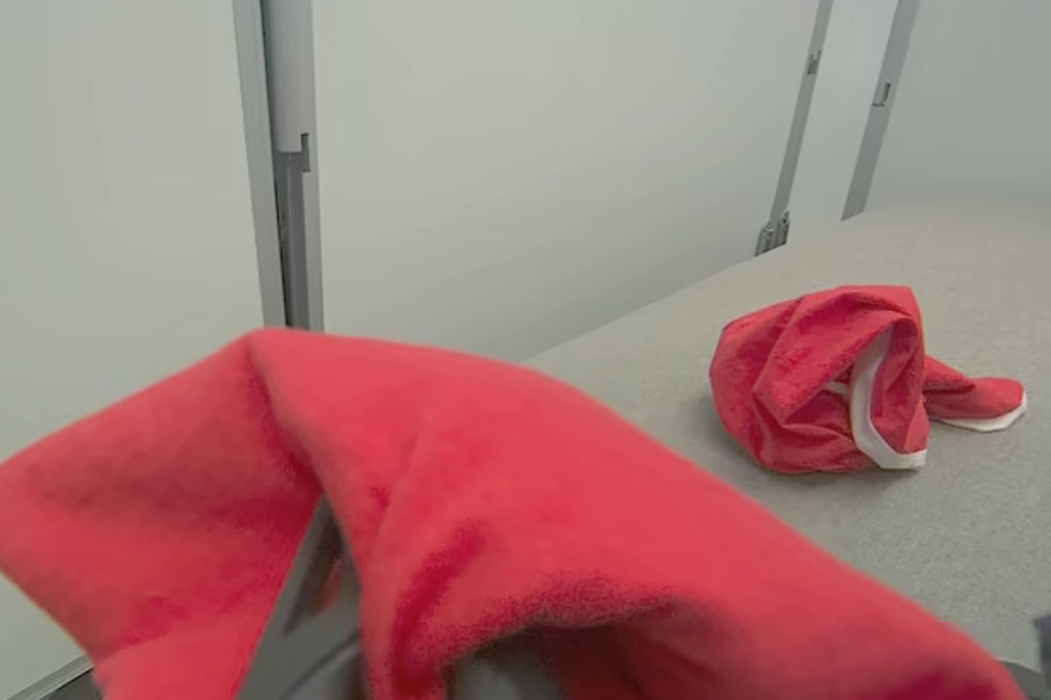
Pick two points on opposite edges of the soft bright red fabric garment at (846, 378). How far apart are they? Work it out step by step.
True span ~ 16.4 cm
Edges: (711, 386), (963, 373)
Span in the image = sqrt((963 - 711)**2 + (386 - 373)**2) = 252 px
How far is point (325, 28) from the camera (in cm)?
70.9
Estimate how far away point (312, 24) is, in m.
0.700
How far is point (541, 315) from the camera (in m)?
1.117
